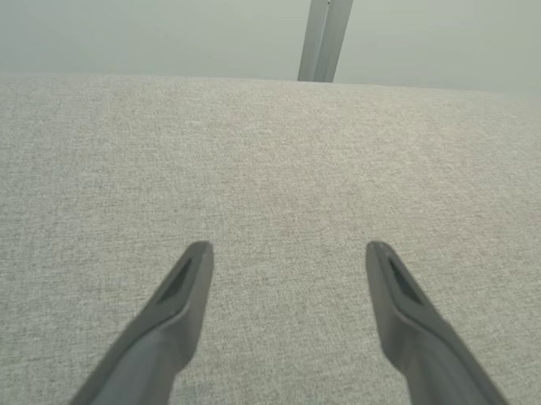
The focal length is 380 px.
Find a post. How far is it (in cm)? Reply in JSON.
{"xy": [329, 18], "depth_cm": 64.4}
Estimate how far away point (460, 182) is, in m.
0.268
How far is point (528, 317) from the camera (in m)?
0.189
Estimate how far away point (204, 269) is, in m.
0.094
